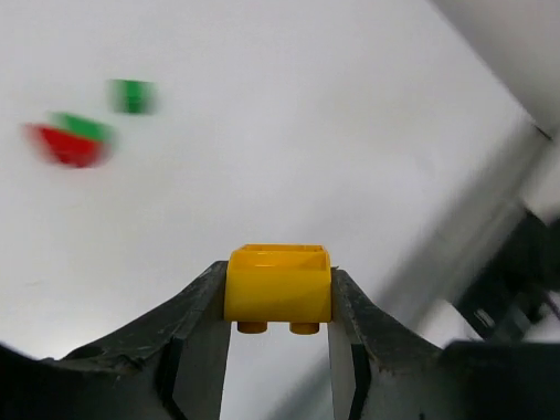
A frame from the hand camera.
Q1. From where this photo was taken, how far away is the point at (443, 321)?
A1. 494mm

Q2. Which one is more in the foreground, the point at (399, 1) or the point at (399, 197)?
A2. The point at (399, 197)

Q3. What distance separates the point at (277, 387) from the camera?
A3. 425mm

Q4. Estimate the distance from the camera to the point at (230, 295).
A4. 127mm

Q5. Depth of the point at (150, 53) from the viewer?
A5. 501mm

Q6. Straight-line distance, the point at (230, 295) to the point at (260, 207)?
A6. 355mm

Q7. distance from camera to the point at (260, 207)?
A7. 481mm

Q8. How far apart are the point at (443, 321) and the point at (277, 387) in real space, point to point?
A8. 210mm

